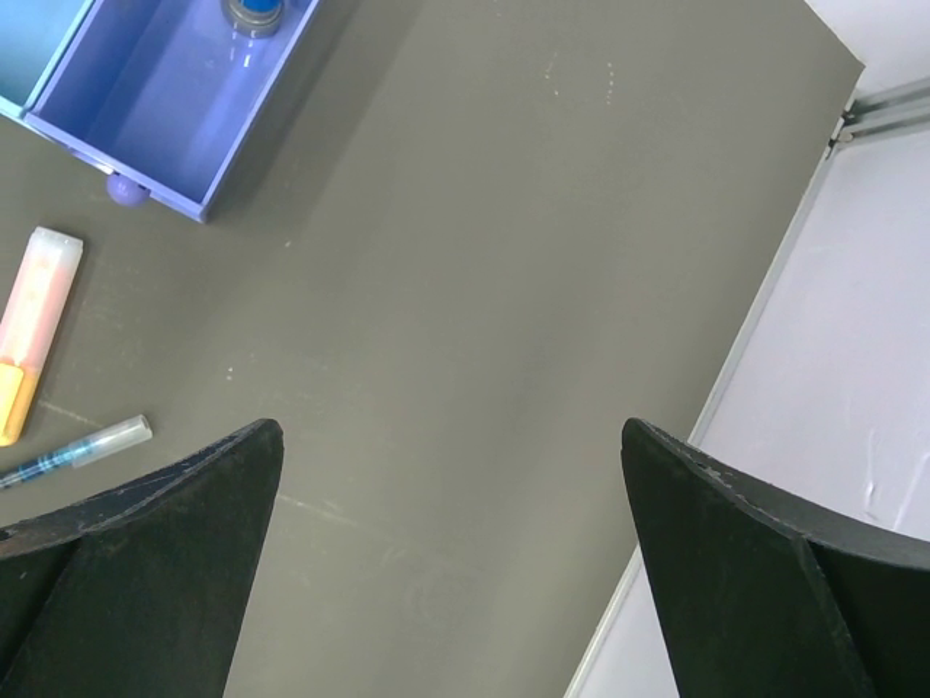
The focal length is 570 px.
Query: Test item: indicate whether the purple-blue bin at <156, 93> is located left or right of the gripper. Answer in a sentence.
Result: With respect to the fingers, the purple-blue bin at <156, 93> is located on the left.
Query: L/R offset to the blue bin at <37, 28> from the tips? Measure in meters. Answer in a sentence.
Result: The left-right offset of the blue bin at <37, 28> with respect to the end effector is 0.215 meters left.
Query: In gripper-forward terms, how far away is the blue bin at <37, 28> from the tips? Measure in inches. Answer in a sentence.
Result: Along where the gripper points, the separation between its tips and the blue bin at <37, 28> is 9.2 inches.
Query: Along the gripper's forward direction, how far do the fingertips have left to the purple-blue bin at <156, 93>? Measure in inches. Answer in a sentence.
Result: Ignoring sideways offset, the purple-blue bin at <156, 93> is ahead of the fingertips along the tool axis by 9.0 inches.
